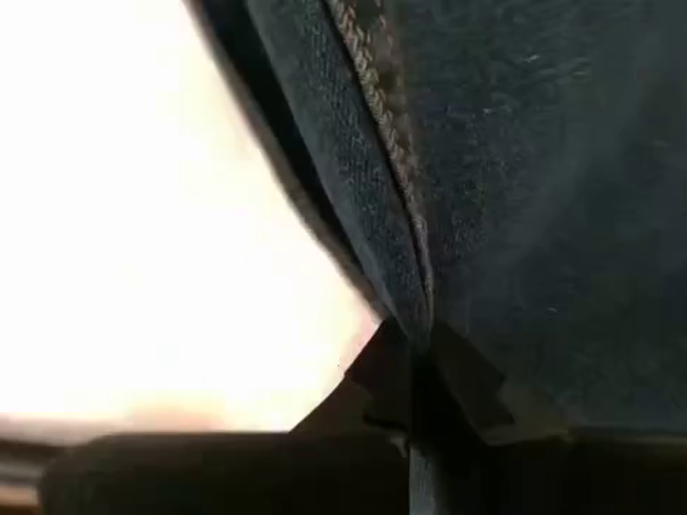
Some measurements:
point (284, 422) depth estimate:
0.242m.
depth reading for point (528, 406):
0.064m.
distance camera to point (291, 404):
0.236m.
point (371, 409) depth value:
0.063m.
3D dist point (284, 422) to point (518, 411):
0.198m.
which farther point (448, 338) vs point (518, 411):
Point (448, 338).
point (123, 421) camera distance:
0.245m.
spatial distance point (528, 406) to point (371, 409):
0.022m.
